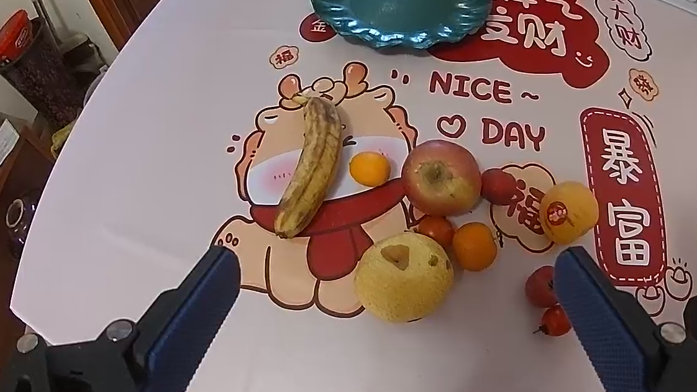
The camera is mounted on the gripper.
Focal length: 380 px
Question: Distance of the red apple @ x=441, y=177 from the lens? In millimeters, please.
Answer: ~301 mm

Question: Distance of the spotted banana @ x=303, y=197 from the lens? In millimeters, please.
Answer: ~312 mm

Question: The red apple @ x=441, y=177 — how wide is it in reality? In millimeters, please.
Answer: ~65 mm

